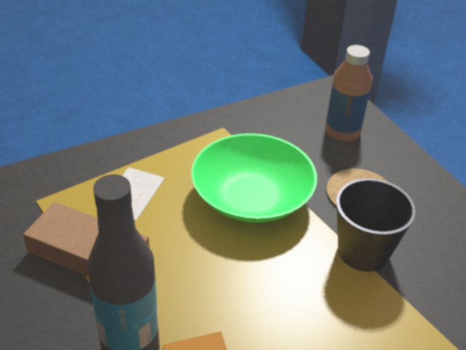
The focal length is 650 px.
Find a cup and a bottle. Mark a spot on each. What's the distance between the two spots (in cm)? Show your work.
Cup: at (373, 214), depth ≈ 78.9 cm
Bottle: at (121, 272), depth ≈ 55.5 cm
Difference across the image ≈ 26.8 cm
Depth difference = 78.9 - 55.5 = 23.4 cm
Distance = √(difference across the image² + depth difference²) = √(26.8² + 23.4²) = 35.6 cm
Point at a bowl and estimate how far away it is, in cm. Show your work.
Pixel: (253, 177)
Edge pixels: (192, 177), (316, 177)
Size in the image = 316 - 192 = 124 px
True size ≈ 15.7 cm
Distance from the camera = focal length · true size / size in the image = 650 · 15.7 / 124 = 82.3 cm
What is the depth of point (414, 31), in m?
2.513
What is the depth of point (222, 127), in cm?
96.1
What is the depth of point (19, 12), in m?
2.504
